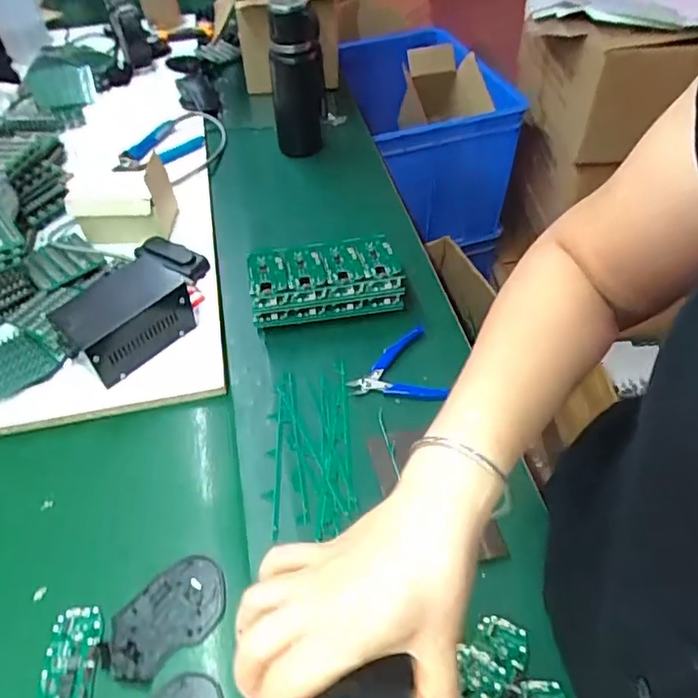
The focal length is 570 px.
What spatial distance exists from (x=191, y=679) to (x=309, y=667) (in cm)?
27.1

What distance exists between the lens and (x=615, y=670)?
301mm

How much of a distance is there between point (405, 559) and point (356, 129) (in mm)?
905

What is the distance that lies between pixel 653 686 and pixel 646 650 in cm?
1.9

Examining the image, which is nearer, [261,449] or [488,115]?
[261,449]

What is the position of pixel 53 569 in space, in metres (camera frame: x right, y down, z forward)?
(-0.382, 0.286, 0.730)

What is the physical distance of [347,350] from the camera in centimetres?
69.2

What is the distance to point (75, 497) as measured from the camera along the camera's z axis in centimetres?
73.9

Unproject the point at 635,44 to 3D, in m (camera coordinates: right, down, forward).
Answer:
(0.479, -0.508, 0.943)

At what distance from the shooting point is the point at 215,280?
29.55 inches

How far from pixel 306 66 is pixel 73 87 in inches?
19.28

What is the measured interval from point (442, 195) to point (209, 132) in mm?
615

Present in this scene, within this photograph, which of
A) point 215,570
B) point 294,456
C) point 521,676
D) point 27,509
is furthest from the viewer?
point 27,509

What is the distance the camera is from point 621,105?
101.9 centimetres

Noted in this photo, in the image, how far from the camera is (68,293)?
699 millimetres

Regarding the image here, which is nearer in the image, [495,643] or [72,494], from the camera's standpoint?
[495,643]

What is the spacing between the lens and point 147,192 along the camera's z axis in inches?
28.95

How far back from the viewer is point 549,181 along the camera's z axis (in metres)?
1.419

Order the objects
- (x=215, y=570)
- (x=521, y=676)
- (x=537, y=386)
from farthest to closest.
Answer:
(x=215, y=570), (x=521, y=676), (x=537, y=386)

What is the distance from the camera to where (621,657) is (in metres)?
0.290

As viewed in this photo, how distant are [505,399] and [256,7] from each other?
879 millimetres

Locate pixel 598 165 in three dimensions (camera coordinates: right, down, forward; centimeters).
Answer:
(47.5, -35.0, 107.6)

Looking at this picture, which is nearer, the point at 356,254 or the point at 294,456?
the point at 294,456
